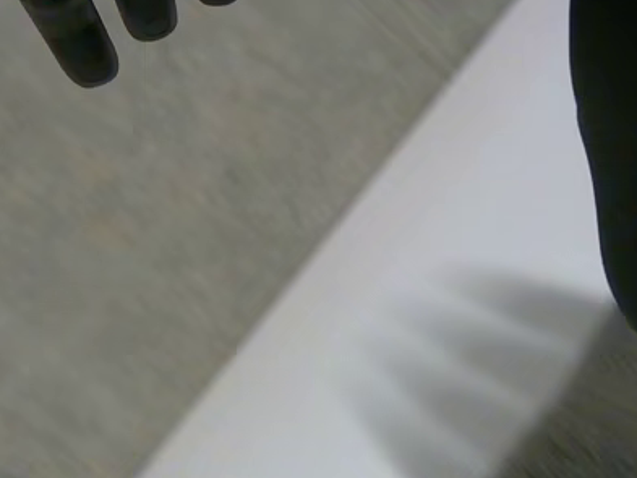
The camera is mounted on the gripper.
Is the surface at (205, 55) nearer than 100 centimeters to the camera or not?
yes
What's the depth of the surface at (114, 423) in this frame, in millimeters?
roughly 552 millimeters
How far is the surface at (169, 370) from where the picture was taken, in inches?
roughly 22.0 inches
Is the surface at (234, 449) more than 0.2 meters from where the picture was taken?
yes
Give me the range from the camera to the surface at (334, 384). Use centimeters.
roughly 36.3 centimeters
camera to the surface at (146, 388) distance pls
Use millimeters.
roughly 555 millimeters
